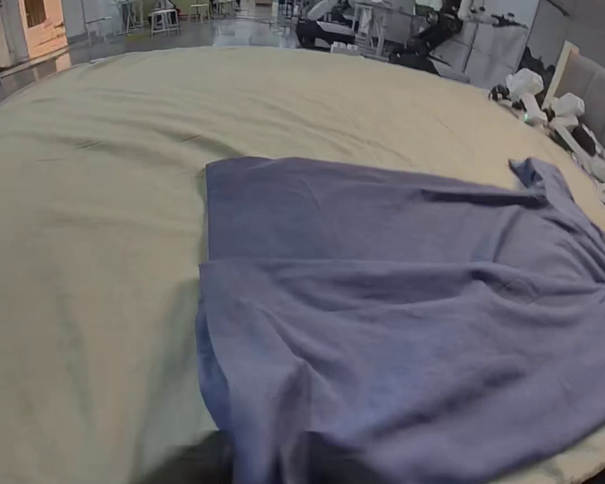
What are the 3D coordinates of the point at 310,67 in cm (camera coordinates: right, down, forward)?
(2.8, -43.0, 71.6)

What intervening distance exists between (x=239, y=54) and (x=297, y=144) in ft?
1.990

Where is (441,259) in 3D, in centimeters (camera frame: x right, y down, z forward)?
(11.6, 1.1, 24.9)

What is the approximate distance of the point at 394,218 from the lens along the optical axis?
0.941 feet

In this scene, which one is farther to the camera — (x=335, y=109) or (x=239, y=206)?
(x=335, y=109)

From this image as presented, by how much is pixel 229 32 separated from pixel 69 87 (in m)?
4.821

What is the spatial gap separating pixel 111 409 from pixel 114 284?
9.1cm

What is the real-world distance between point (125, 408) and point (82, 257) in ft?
0.435

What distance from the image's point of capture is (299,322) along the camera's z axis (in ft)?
0.589

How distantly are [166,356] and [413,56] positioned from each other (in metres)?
2.910

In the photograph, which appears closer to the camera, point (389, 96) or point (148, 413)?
point (148, 413)

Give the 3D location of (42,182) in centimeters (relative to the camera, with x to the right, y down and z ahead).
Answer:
(-29.0, -8.4, 27.9)

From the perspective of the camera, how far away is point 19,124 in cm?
42.2

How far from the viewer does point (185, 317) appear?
7.33 inches

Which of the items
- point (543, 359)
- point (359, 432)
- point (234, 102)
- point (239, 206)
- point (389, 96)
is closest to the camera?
point (359, 432)

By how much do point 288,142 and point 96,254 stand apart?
250mm

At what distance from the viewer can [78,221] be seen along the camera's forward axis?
23.7cm

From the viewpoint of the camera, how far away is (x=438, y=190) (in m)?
0.331

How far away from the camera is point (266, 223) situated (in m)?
0.254

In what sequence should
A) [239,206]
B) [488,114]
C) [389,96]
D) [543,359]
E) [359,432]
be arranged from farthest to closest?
[488,114] > [389,96] > [239,206] > [543,359] > [359,432]

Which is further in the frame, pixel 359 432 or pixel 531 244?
pixel 531 244

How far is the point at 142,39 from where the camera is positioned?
400.3 centimetres

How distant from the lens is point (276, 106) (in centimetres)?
46.4
